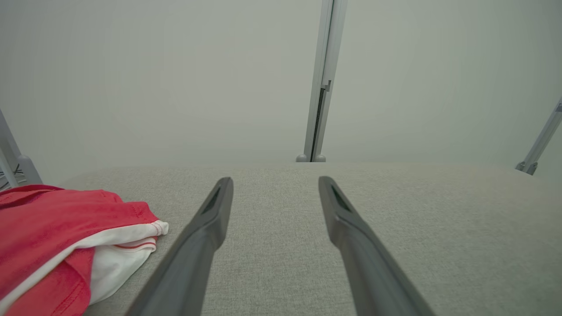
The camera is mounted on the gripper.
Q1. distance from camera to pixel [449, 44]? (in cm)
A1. 66.4 cm.

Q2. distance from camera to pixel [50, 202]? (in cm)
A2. 20.5 cm.

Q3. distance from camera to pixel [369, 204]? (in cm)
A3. 32.7 cm.

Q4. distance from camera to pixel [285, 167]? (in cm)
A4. 44.2 cm.

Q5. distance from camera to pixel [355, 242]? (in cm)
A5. 6.9 cm.

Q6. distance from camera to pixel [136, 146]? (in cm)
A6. 71.4 cm.

